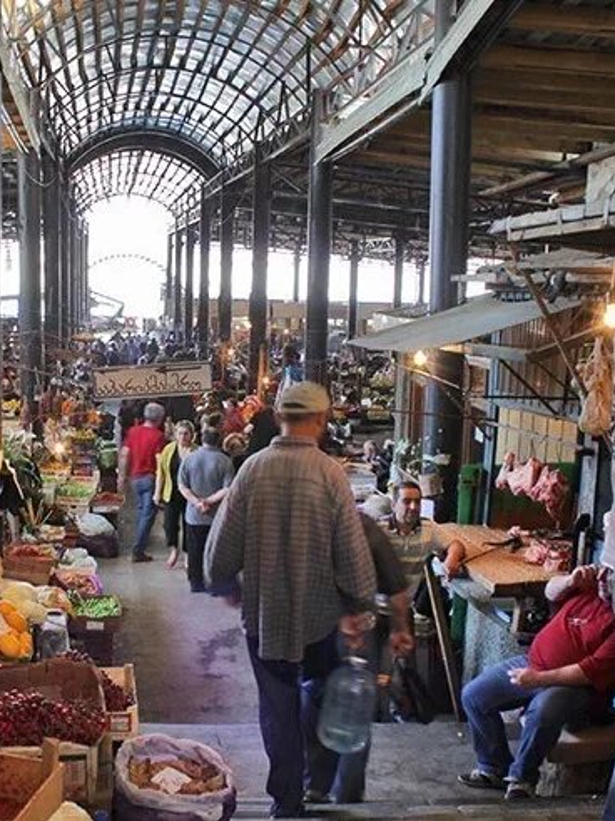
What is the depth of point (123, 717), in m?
4.086
